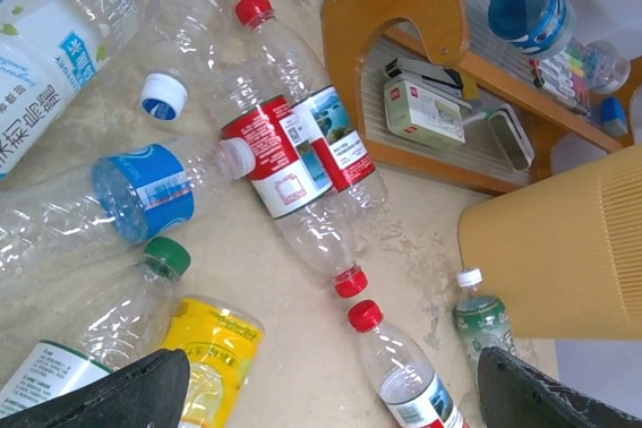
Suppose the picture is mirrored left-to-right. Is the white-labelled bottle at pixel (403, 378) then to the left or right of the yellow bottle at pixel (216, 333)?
left
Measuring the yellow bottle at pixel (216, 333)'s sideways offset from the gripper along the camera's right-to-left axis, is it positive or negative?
positive
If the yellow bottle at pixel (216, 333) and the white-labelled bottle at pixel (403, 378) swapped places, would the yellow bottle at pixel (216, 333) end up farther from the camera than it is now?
yes
